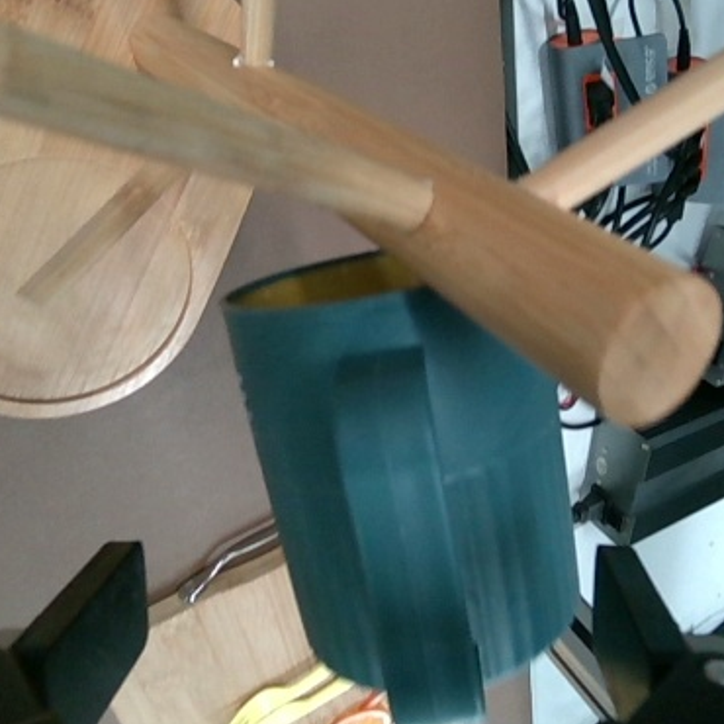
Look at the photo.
Prompt: If the cup were picked up and set down at the cutting board @ [47, 263], which way would it have moved across the image: left or right?
[A] left
[B] right
Response: [A]

Prompt: Looking at the cutting board @ [47, 263], would the cup have to come closer to the camera or go farther from it to end up there?
[A] closer
[B] farther
Response: [B]

Prompt: Does the cup measure wider than 140 millimeters?
[A] Yes
[B] No
Response: [B]

Prompt: Does the cup need to move down or up in the image so that it reaches the cutting board @ [47, 263]?
[A] down
[B] up
Response: [B]

